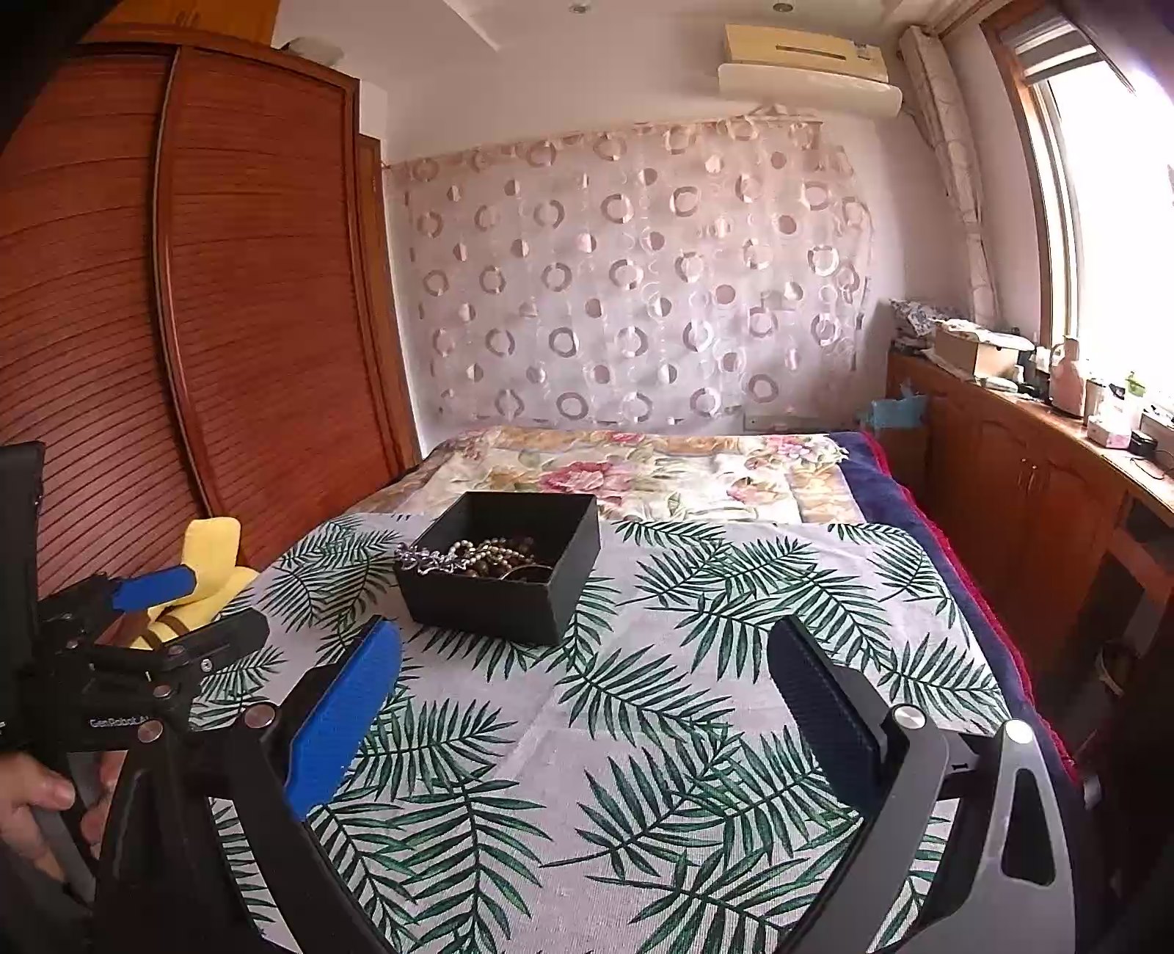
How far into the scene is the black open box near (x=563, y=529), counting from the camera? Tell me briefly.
About 39.4 centimetres from the camera.

